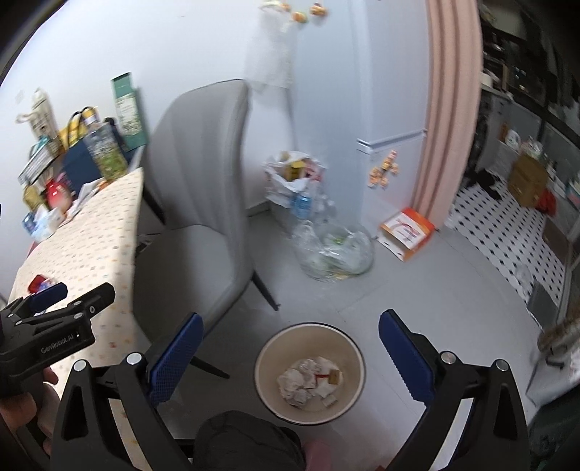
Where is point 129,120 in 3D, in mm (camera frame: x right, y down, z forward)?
(-668, -536, 632)

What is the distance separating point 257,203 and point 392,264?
866 mm

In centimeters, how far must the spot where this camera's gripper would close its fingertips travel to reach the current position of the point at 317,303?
88.5

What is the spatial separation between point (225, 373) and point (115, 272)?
0.70 meters

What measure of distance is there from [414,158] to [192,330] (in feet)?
3.78

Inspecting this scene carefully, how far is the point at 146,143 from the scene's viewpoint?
75.6cm

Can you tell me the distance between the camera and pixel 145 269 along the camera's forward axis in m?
0.64

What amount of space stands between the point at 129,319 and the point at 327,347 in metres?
0.50

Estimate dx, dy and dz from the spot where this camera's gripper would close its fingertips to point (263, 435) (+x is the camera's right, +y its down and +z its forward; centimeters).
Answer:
(-4.5, 27.7, 14.4)

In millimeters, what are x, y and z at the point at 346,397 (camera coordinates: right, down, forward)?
(151, 398, 482)

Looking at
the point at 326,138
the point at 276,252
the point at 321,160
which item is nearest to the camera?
the point at 326,138

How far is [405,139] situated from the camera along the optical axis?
792 mm

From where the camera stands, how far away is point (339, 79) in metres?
0.62

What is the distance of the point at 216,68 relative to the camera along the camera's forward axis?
0.72 meters

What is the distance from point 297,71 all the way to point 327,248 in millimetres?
818

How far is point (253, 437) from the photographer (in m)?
0.25

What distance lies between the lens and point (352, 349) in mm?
451

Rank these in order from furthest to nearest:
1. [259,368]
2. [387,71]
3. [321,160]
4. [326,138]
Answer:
1. [321,160]
2. [326,138]
3. [387,71]
4. [259,368]

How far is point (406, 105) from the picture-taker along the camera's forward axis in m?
0.67

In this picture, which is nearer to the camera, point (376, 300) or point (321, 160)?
point (376, 300)

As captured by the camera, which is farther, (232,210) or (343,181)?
(343,181)

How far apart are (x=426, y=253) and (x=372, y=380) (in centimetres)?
73.4

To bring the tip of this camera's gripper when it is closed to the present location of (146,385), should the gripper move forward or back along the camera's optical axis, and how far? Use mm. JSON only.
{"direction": "back", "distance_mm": 74}

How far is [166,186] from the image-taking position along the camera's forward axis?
2.195 feet

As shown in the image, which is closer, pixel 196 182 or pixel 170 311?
pixel 170 311

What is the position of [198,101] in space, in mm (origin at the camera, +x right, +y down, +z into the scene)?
(-265, -427, 505)

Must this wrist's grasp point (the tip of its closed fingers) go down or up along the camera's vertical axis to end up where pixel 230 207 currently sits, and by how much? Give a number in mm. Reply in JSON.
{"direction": "up", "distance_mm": 124}
